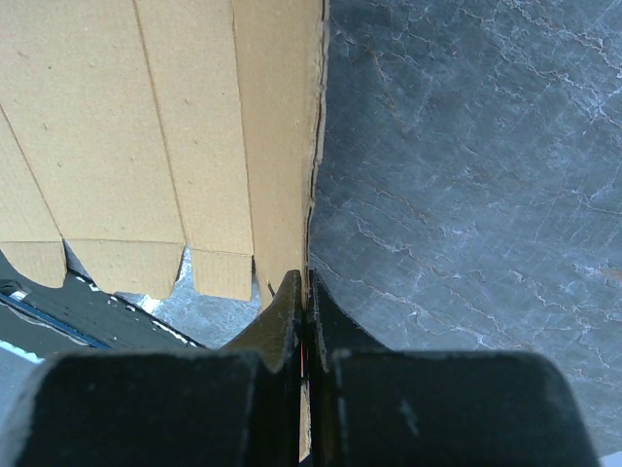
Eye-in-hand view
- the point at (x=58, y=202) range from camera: 25.4 cm
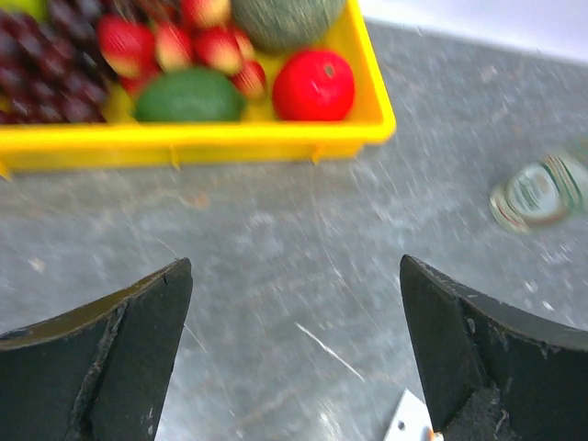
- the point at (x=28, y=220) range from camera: 27.3 cm
